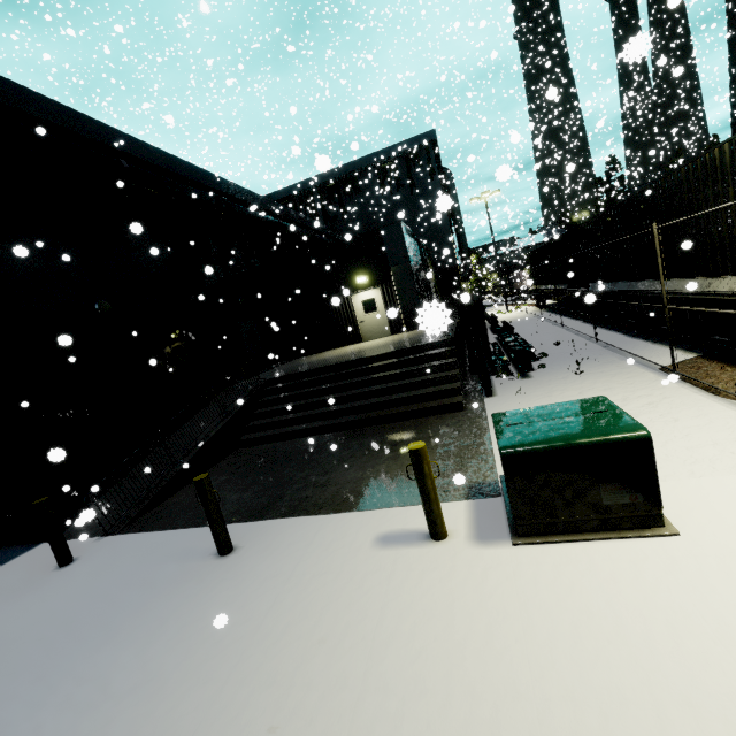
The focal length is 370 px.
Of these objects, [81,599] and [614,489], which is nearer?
[614,489]

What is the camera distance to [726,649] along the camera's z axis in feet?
8.00

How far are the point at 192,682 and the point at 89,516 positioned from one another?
249 centimetres

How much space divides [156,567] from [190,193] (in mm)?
13297

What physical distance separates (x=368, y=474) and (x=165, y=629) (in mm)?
3619

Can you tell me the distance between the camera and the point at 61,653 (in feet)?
13.3

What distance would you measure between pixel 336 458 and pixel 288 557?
3.26 m

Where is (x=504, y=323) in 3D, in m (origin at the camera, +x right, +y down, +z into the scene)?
(7.94, -2.58, 21.45)

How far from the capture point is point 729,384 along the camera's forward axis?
6598 mm

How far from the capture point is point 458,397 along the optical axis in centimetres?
923

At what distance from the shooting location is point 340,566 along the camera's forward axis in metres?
4.27

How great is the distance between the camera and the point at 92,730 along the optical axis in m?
3.04

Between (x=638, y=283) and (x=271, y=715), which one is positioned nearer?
(x=271, y=715)

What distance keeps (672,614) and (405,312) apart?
1550 centimetres

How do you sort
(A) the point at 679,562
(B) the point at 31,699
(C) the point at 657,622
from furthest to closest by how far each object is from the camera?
(B) the point at 31,699 → (A) the point at 679,562 → (C) the point at 657,622

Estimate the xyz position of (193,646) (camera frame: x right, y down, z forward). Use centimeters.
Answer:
(-172, 276, 364)

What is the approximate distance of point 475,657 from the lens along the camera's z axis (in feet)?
9.25

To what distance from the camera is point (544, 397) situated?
8609mm

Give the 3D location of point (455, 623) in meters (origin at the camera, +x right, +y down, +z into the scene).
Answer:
(0.75, 2.19, 3.14)

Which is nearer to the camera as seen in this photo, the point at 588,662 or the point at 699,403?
the point at 588,662

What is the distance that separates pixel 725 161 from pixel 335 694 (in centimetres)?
976

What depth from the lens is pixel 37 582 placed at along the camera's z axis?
5.79m

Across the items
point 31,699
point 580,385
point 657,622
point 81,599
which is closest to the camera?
point 657,622
